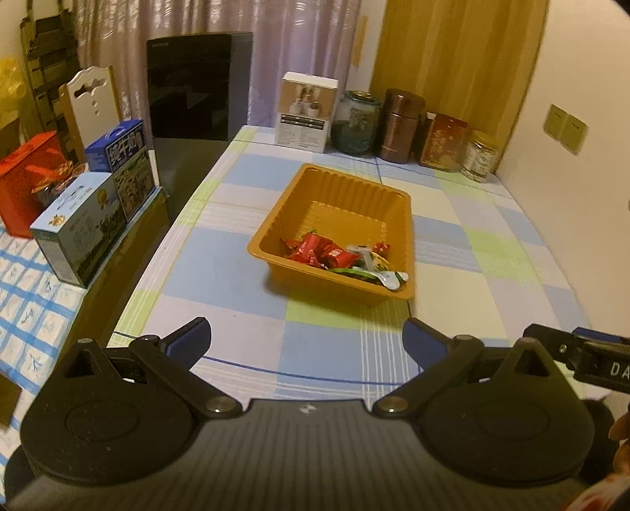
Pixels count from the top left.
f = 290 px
From this vantage point, how far off is the spot at pixel (190, 127)?
About 35.4 inches.

I'm wondering how far the spot at pixel (398, 103) is from the spot at pixel (259, 92).
About 44.5 inches.

the spot at pixel (84, 100) vs the spot at pixel (398, 103), which is further away
The spot at pixel (84, 100).

How much distance separates the camera from the spot at pixel (420, 150)?
About 29.8 inches.

In the actual world, the spot at pixel (171, 479) is how far from the spot at pixel (190, 127)?
About 41.2 inches.

